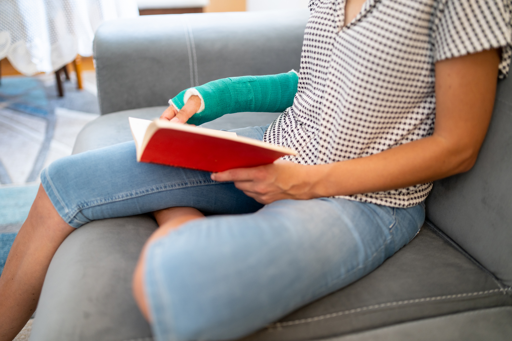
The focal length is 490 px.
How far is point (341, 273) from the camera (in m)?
0.751
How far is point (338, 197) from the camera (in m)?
0.829
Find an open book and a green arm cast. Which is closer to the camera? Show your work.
Open book: pixel (199, 146), depth ≈ 73.9 cm
Green arm cast: pixel (243, 95), depth ≈ 106.2 cm
Depths: 73.9 < 106.2
Closer to the camera: open book
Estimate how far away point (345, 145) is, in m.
0.828
